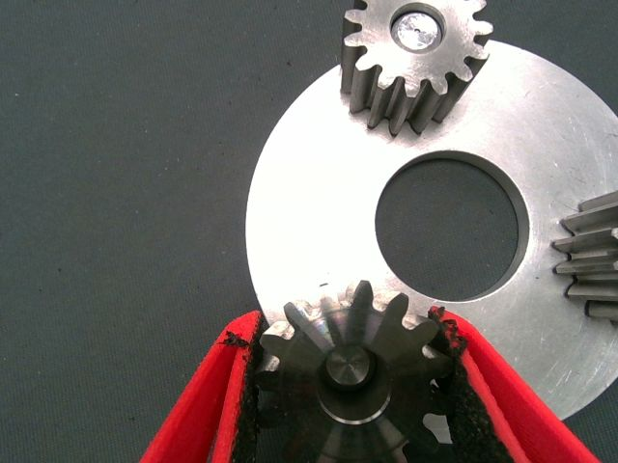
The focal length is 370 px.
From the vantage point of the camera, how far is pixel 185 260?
0.128 metres

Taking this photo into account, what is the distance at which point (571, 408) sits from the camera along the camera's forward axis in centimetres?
11.6

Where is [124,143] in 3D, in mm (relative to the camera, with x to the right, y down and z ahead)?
(-70, -31, 136)

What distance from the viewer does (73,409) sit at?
12.0 cm

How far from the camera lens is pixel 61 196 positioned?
0.131 metres

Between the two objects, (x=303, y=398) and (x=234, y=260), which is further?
(x=234, y=260)

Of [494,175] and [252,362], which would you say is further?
[494,175]

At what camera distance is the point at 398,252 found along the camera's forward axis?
13.0 cm

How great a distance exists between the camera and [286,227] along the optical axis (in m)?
0.127

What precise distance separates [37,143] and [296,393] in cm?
13.1

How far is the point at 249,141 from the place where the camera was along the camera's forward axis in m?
0.137

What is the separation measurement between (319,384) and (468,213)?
8.6 centimetres

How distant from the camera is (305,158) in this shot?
5.13 inches

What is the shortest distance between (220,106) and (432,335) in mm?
110

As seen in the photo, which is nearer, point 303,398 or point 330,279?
point 303,398

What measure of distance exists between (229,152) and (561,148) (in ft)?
0.384

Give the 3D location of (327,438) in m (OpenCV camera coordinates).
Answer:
(0.003, 0.043, 0.075)
